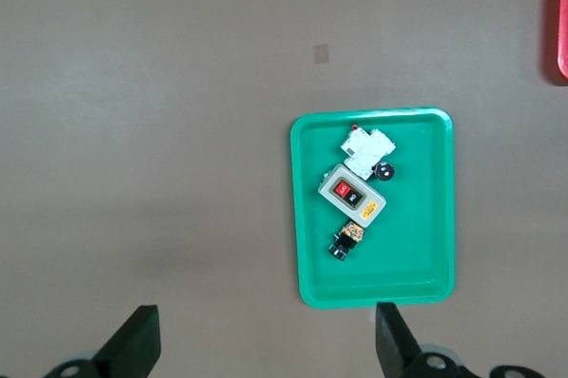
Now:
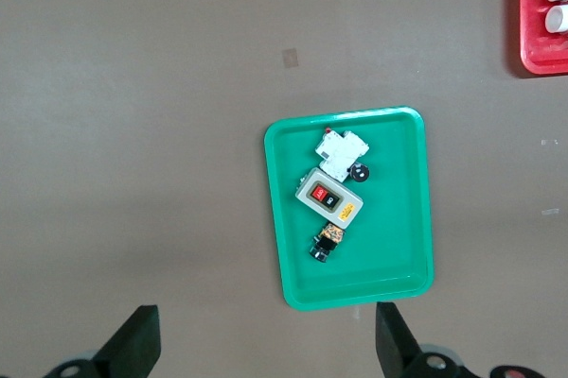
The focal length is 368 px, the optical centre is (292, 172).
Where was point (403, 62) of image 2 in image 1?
[435, 63]
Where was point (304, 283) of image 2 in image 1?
[321, 281]
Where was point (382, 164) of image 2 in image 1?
[408, 165]
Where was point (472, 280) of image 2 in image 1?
[495, 291]
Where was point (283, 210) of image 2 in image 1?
[305, 205]
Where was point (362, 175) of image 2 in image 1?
[386, 174]
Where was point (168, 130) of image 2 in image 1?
[196, 119]
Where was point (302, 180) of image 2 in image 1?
[325, 175]
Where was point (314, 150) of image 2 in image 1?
[340, 146]
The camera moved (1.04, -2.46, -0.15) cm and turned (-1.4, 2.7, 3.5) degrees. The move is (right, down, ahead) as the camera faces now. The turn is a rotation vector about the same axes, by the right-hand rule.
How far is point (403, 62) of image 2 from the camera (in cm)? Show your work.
Match in image 1: (435, 63)
Lens distortion: small
Corrected for the turn = (435, 63) rotated by (1.4, -2.7, -3.5) degrees = (409, 47)
Disparity in y = 47 - 62 = -15 px
Pixels from centre = 47 - 172 = -125 px
Depth = (focal length * move down - pixels from centre * move ahead) / disparity = (368 * (-2.46) - (-125) * (-0.15)) / (-15) = (-905.28 - 18.75) / (-15) = -924.03 / (-15) = 61.6 cm
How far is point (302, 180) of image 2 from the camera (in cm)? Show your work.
Match in image 1: (325, 175)
Lens distortion: small
Corrected for the turn = (325, 175) rotated by (1.4, -2.7, -3.5) degrees = (307, 165)
Disparity in y = 165 - 180 = -15 px
Pixels from centre = 165 - 172 = -7 px
Depth = (focal length * move down - pixels from centre * move ahead) / disparity = (368 * (-2.46) - (-7) * (-0.15)) / (-15) = (-905.28 - 1.05) / (-15) = -906.33 / (-15) = 60.4 cm
